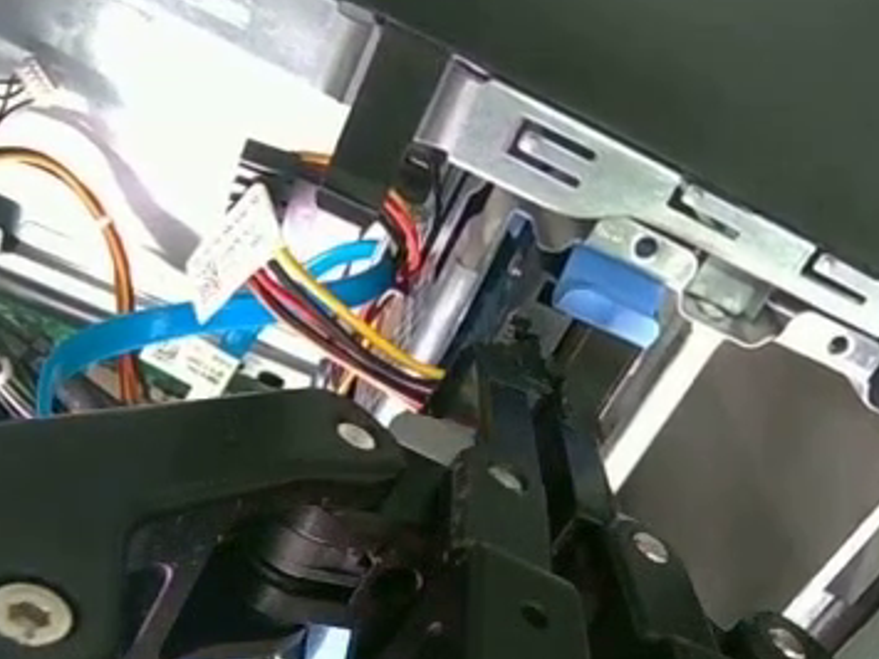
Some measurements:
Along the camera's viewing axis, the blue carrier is 14.9 centimetres out.
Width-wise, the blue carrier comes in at 1.0 centimetres.
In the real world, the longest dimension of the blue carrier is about 1.6 centimetres.
